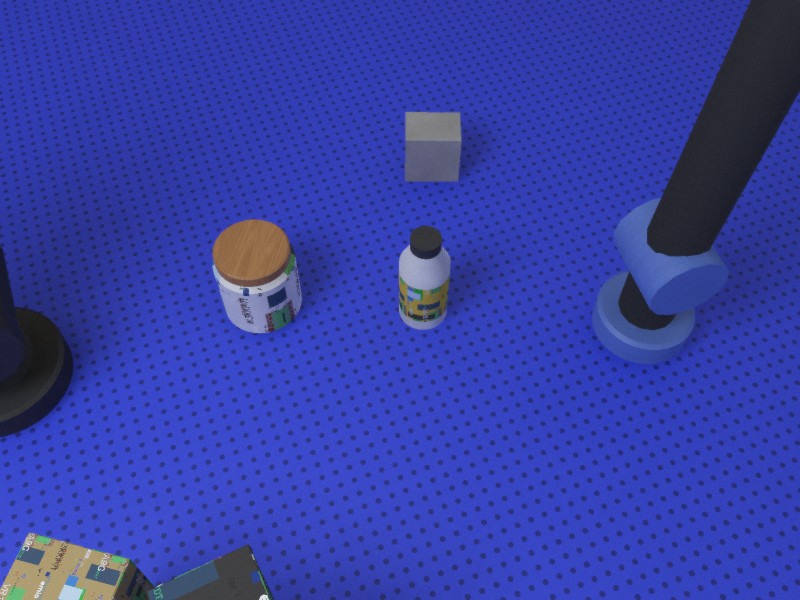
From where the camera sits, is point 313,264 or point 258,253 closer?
point 258,253

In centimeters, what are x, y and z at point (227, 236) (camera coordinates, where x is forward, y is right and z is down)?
(80.2, -16.7, -6.2)

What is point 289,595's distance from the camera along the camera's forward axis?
0.704 m

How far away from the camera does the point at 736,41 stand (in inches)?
22.43

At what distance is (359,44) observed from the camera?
111.2 centimetres

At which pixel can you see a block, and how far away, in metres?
(432, 146), 0.924 metres

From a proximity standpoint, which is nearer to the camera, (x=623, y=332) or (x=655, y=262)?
(x=655, y=262)

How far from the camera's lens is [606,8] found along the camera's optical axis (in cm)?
115.7

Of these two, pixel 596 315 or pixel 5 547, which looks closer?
pixel 5 547

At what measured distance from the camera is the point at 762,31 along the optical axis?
0.542 meters

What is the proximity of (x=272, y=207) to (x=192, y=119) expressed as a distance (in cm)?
18.2

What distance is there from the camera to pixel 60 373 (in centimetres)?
79.3

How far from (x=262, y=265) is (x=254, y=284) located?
0.019 m

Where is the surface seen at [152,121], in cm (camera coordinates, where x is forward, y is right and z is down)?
(102.8, -30.8, -22.2)

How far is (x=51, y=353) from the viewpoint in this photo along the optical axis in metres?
0.798

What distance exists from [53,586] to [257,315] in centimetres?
35.8

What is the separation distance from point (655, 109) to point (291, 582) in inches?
28.27

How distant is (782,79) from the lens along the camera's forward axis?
22.00 inches
